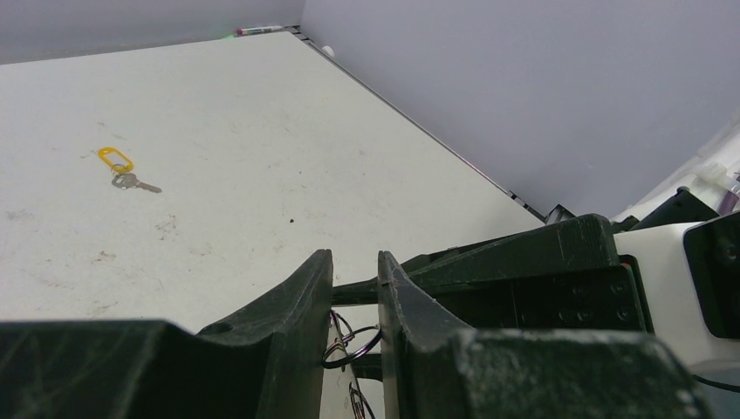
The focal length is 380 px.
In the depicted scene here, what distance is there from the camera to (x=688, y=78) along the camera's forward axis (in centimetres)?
55.7

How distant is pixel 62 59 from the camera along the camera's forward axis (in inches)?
21.76

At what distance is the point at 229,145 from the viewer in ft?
1.824

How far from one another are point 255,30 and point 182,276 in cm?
64.5

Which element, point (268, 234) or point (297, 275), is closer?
point (297, 275)

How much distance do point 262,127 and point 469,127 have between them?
42.8 centimetres

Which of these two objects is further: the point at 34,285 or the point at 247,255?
the point at 247,255

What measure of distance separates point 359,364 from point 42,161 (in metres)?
0.479

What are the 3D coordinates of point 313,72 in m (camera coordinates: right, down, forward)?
(-0.113, -0.294, 0.784)

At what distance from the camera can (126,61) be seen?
0.600 meters

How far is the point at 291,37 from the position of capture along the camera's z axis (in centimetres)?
86.1

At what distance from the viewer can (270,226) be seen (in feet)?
1.581

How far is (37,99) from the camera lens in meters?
0.488

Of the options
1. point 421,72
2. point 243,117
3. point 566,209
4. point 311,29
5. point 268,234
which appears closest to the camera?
point 268,234

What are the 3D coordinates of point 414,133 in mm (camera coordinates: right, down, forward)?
(93, -163, 761)

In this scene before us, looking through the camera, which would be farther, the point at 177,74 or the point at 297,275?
the point at 177,74

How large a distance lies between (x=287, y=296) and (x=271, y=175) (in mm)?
470

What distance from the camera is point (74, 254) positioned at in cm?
37.5

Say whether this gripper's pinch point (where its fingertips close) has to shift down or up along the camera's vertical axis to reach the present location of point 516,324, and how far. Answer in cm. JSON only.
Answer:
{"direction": "down", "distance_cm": 3.6}

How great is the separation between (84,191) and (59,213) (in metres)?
0.037

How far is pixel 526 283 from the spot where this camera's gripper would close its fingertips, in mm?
86

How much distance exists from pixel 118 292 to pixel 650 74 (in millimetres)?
776

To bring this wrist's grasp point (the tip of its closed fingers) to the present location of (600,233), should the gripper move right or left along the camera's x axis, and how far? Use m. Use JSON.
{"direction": "right", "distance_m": 0.098}

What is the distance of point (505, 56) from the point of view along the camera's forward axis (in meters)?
0.695

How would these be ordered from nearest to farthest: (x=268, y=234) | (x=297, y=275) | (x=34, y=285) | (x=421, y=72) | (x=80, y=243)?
(x=297, y=275) → (x=34, y=285) → (x=80, y=243) → (x=268, y=234) → (x=421, y=72)

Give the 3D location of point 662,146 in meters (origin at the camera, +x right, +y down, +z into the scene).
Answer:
(0.482, -0.111, 0.609)

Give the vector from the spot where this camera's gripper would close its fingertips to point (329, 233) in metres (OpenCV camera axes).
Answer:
(-0.047, 0.009, 0.359)
